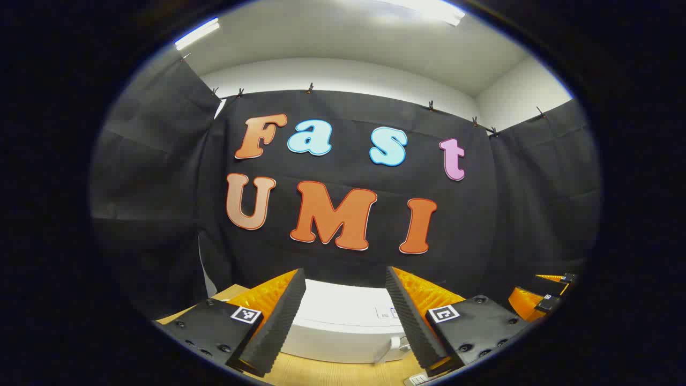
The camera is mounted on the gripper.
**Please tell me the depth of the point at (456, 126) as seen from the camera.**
34.4 inches

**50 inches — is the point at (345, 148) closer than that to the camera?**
Yes

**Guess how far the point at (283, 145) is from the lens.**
32.4 inches

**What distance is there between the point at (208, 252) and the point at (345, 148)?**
43.3 inches

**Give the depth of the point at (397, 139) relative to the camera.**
33.0 inches

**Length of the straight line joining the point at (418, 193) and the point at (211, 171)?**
46.1 inches

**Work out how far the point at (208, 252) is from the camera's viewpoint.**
30.6 inches

